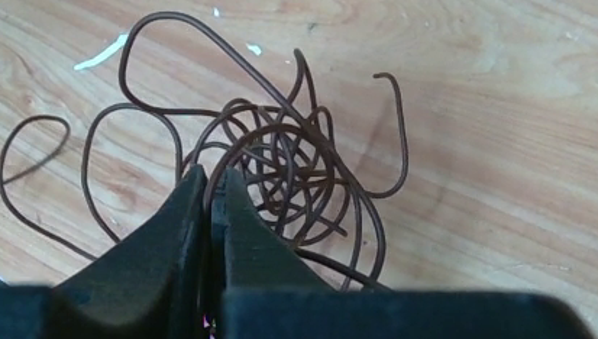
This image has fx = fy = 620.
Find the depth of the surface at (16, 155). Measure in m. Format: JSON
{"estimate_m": 0.28}

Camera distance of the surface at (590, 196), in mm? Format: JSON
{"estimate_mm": 223}

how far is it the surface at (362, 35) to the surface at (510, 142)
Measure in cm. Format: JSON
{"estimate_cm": 7}

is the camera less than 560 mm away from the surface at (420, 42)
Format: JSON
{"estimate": true}

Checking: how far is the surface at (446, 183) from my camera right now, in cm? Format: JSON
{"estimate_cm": 23}

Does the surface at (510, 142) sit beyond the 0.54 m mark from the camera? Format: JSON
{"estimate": false}

